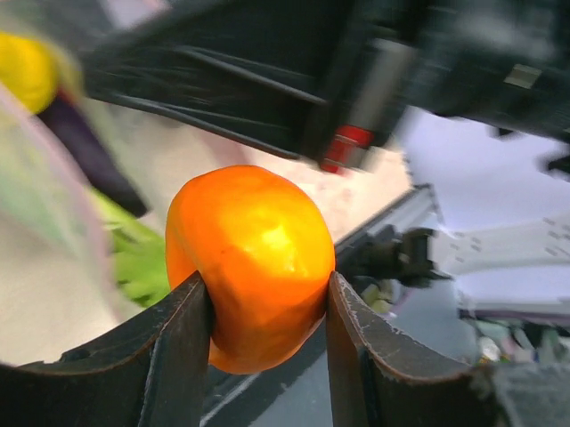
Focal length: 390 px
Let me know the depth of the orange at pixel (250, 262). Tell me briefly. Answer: Its depth is about 0.117 m.
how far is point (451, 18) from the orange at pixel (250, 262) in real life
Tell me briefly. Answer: ~0.091 m
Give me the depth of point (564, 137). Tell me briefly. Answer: Looks like 0.169 m.
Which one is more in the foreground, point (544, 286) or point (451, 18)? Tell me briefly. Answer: Going with point (451, 18).
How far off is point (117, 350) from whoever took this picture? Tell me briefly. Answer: Point (117, 350) sits about 0.073 m away.
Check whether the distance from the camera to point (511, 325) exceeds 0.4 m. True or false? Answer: true
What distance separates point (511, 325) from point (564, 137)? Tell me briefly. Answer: 0.814 m
